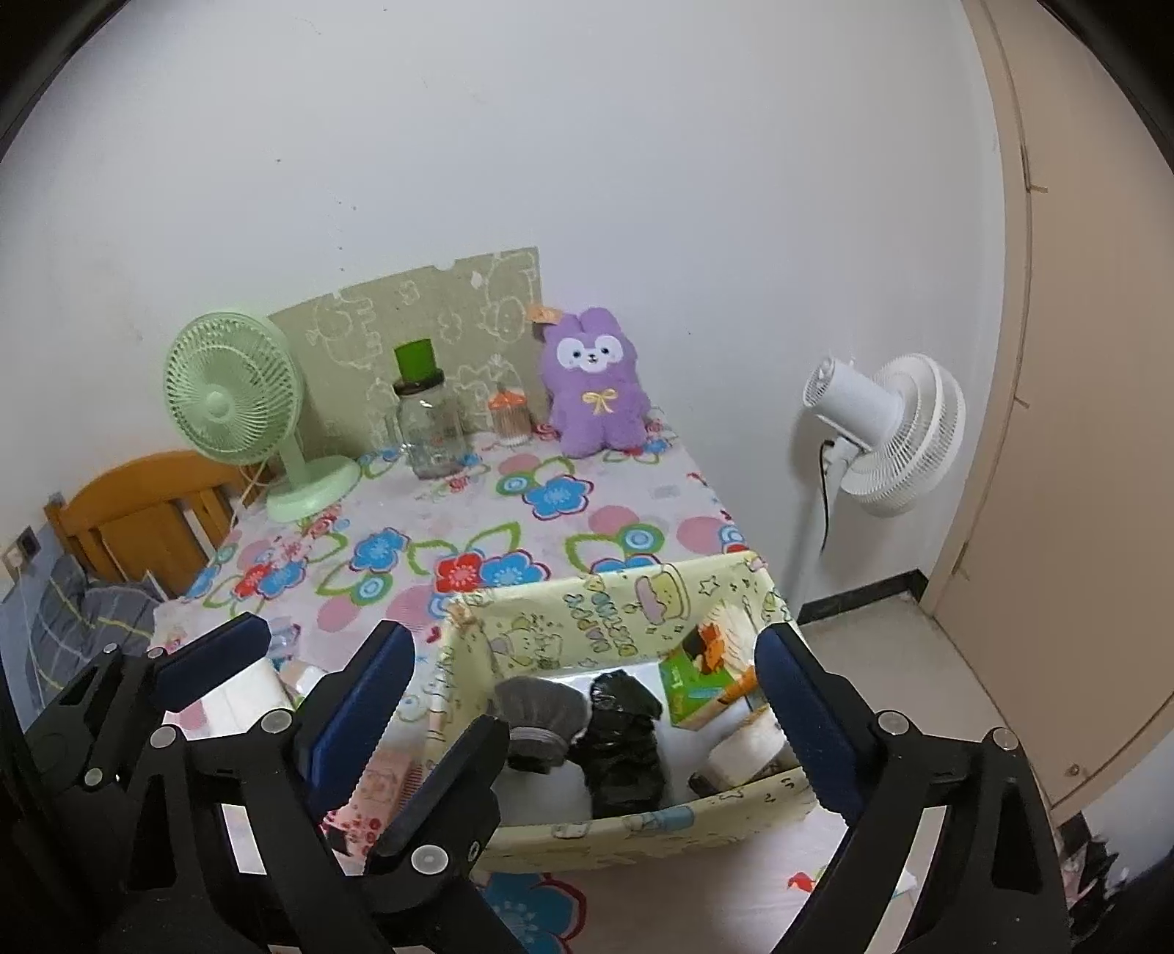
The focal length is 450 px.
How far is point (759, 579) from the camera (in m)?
0.257
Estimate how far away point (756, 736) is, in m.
0.183
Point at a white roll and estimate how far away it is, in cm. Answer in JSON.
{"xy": [742, 749], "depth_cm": 17.9}
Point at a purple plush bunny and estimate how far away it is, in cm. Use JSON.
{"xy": [599, 382], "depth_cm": 58.8}
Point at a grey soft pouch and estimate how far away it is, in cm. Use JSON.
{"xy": [540, 709], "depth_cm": 25.3}
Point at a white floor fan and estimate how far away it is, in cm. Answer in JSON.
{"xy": [888, 434], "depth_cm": 59.0}
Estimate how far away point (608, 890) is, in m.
0.187
